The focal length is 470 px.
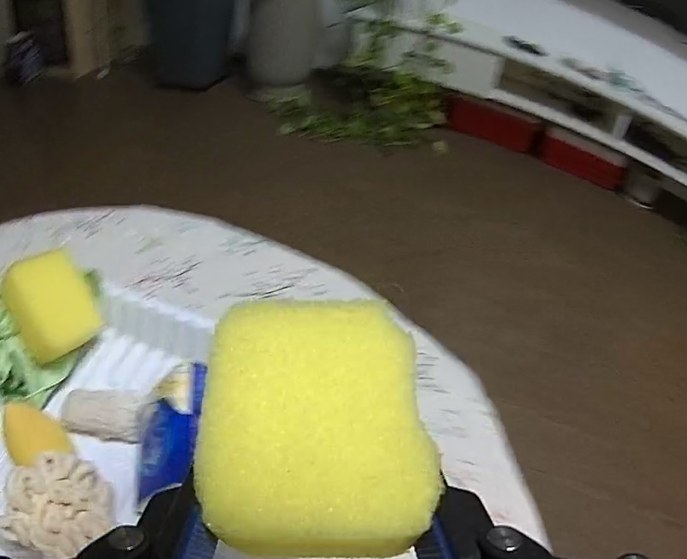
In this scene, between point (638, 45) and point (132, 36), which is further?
point (132, 36)

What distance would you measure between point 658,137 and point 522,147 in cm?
58.7

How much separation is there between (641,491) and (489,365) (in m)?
0.445

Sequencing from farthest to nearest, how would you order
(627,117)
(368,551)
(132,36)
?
1. (132,36)
2. (627,117)
3. (368,551)

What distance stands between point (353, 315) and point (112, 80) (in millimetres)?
2291

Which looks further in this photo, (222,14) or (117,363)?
(222,14)

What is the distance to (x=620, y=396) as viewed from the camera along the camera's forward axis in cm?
92.0

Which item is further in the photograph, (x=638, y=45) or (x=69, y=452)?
(x=638, y=45)

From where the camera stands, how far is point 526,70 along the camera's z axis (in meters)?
1.570

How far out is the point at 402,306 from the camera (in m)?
1.031

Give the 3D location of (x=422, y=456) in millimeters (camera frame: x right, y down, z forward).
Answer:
(17, 37, 92)

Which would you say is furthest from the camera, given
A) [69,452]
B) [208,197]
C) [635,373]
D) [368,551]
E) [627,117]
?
[627,117]

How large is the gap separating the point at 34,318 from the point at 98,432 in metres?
0.082

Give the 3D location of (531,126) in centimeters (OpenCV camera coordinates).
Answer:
(71.8, -59.5, 161.1)

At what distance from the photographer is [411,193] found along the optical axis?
136.1cm

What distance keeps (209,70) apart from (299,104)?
18.64 inches

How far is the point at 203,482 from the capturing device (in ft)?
0.281

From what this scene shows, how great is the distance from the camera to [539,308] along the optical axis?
3.562 ft

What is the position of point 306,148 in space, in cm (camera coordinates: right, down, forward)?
(-11.8, -43.1, 148.6)

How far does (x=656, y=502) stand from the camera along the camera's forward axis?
0.731 metres

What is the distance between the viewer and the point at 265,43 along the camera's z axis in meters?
1.544

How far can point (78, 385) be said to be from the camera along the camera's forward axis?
269 mm

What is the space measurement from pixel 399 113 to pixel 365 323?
154.6 centimetres
